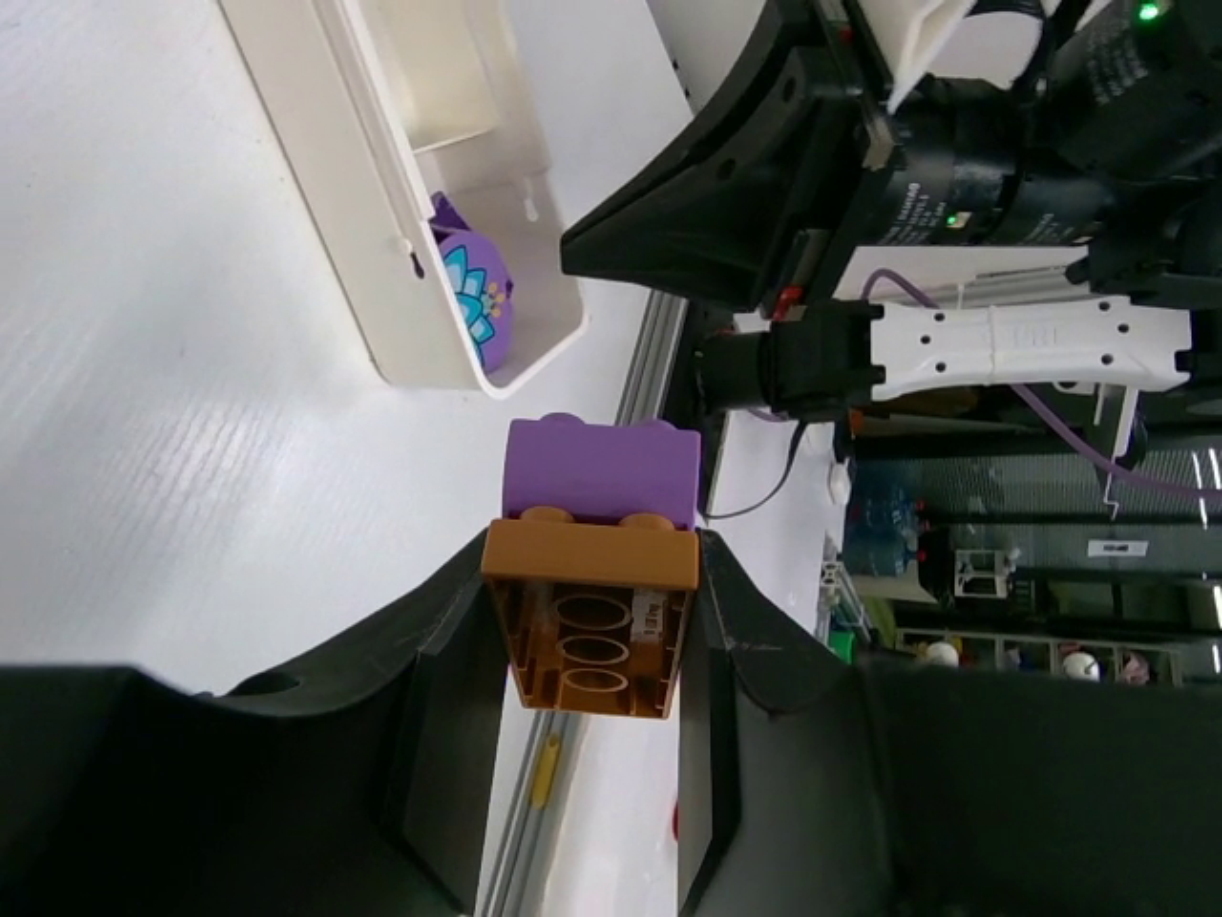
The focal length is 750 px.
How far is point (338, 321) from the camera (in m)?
0.31
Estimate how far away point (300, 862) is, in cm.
6.1
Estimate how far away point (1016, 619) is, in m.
4.74
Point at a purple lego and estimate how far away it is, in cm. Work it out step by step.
Location: (566, 463)
Edges: (506, 463), (697, 477)
Span in the image = √((697 − 506)² + (477 − 463)²) = 192 px
Actual span ≈ 3.1 cm
Distance = focal length × actual span ÷ span in the image = 750 × 3.1 ÷ 192 = 12.1 cm
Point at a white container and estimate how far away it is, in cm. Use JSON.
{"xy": [363, 77], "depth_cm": 25.4}
